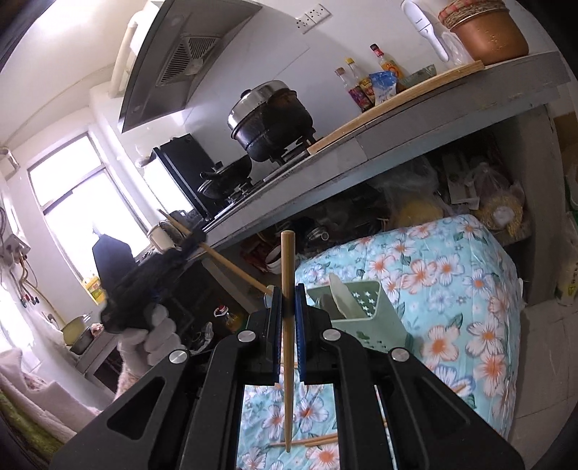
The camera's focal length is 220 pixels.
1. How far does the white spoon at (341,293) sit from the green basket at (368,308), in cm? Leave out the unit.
8.1
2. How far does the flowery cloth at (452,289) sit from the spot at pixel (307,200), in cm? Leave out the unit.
41.2
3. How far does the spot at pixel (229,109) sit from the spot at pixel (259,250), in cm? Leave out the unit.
85.0
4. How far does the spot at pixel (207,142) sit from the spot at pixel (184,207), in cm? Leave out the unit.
46.7
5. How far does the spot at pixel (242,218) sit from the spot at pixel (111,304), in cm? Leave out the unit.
55.2
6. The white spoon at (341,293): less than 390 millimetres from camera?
Yes
